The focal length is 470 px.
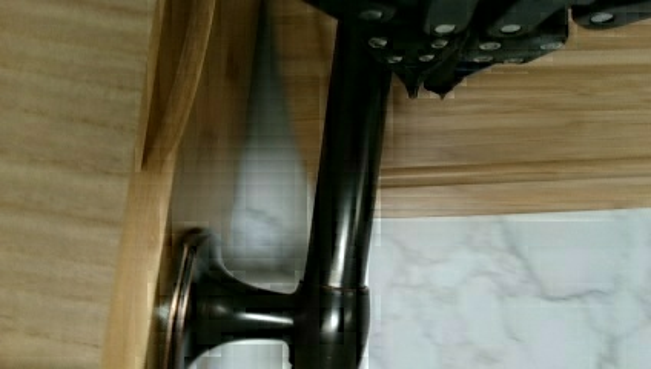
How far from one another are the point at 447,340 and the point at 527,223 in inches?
2.84

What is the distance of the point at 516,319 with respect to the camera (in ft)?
0.795

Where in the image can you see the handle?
(346, 216)

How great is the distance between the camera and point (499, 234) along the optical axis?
243 mm

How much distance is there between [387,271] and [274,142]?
88 mm

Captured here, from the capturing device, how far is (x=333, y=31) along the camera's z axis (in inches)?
9.07

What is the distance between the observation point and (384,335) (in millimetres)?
242

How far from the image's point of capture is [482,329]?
242 millimetres

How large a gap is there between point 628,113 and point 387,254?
0.138 m

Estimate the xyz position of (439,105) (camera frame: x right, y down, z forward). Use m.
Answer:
(0.053, -0.037, 0.234)

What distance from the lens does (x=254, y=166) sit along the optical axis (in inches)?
9.51

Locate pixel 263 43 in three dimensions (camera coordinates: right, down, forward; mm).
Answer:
(-35, -67, 236)

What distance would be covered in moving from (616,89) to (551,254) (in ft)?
0.287

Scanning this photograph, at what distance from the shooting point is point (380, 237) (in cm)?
24.3

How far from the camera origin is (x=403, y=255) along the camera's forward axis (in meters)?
0.243
